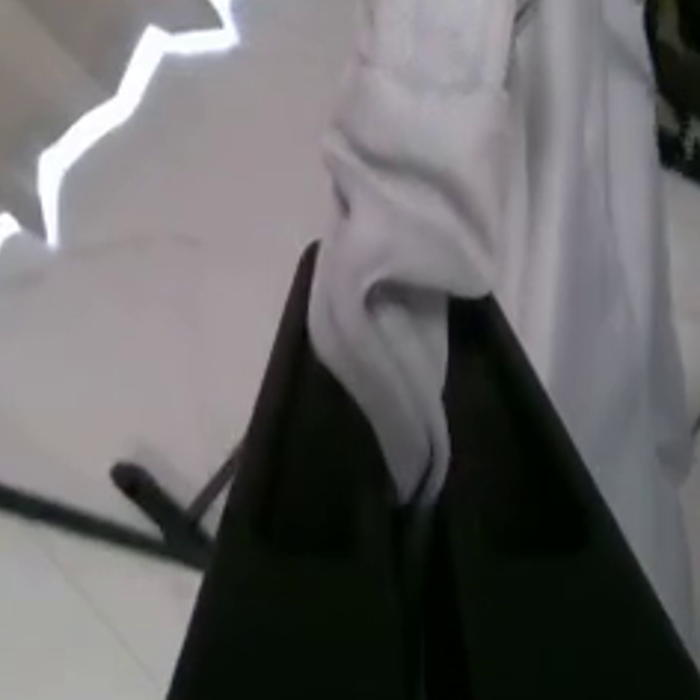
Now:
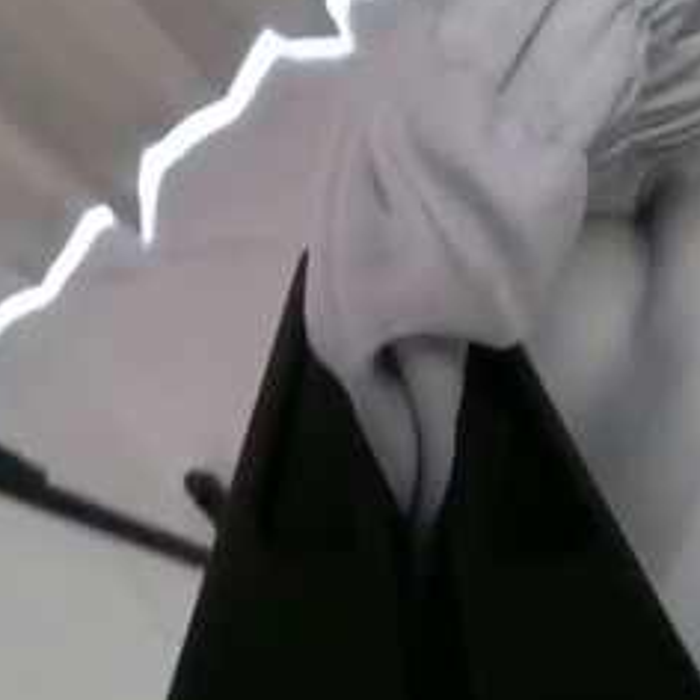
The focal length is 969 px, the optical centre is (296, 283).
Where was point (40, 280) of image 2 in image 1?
out of view
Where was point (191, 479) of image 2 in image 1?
[116, 472]
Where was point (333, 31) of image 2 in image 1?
[217, 23]
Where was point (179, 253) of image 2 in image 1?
[83, 253]
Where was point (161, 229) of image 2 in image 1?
[64, 232]
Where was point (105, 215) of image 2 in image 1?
[8, 222]
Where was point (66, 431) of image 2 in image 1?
out of view
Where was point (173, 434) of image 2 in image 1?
[95, 431]
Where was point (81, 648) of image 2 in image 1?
[22, 651]
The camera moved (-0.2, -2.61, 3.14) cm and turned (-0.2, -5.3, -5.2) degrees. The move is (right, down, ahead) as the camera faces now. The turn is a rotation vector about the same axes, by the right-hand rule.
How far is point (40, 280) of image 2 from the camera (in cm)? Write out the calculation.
Match in image 1: out of view, so can't triangulate
Depth by eye ≈ 150.6 cm
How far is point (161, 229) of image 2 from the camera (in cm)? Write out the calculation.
Match in image 1: (64, 232)
Lens distortion: small
Corrected for the turn = (64, 232) rotated by (0.2, 5.3, 5.2) degrees = (162, 213)
Shift in y = 213 − 229 = -16 px
Pixels from centre = 213 − 283 = -70 px
Depth = (focal length × move down − pixels from centre × move ahead) ÷ shift = (969 × (-2.61) − (-70) × 3.14) ÷ (-16) = (-2529.09 − (-219.8)) ÷ (-16) = -2309.29 ÷ (-16) = 144.3 cm
